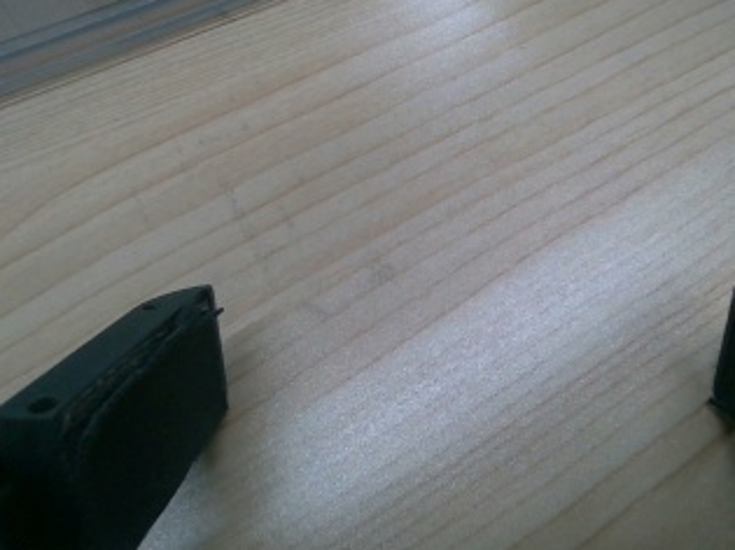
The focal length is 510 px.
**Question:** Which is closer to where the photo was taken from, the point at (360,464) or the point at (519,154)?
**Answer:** The point at (360,464).

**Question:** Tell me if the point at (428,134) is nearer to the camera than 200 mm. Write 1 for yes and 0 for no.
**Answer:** 1

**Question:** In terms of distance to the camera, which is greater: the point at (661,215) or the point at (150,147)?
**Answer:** The point at (150,147).

